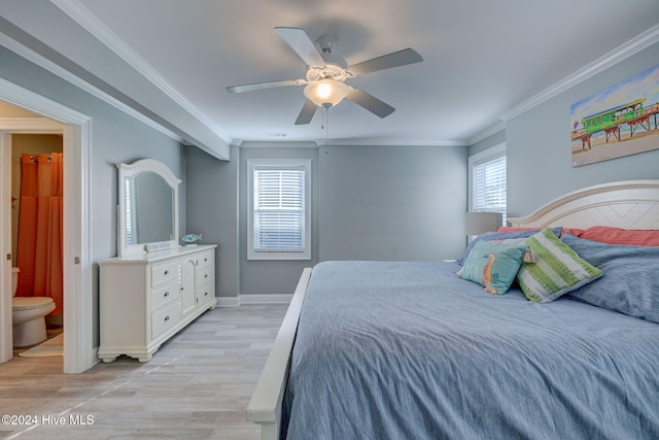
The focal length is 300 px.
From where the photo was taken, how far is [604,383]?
98 centimetres

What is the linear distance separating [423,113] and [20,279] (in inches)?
192

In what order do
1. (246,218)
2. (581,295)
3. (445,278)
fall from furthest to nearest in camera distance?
1. (246,218)
2. (445,278)
3. (581,295)

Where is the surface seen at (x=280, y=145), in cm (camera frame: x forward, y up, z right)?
(456, 114, -75)

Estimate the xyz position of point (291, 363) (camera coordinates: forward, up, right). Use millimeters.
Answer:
(1114, -538, -141)

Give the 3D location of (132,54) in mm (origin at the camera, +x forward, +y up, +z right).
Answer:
(2053, 1148, -1365)

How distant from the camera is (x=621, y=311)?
1361 mm

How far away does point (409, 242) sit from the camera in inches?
176

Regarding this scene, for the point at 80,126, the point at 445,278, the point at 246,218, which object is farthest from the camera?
the point at 246,218

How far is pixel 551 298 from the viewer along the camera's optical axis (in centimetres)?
157

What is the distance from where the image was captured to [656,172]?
186cm

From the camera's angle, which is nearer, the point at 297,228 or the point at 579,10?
the point at 579,10

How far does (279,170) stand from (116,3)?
3065 mm

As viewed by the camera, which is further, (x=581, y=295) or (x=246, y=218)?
(x=246, y=218)

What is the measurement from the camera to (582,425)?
0.95m

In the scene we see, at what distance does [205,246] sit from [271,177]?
4.63 ft

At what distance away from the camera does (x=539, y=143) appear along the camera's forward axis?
2826 mm

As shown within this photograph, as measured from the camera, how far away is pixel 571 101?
2453 mm

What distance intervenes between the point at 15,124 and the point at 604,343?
4.17m

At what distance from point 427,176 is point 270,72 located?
2.91 m

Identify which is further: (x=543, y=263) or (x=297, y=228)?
(x=297, y=228)

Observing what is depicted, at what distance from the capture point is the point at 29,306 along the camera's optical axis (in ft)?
9.41

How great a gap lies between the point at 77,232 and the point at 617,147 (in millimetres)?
4167
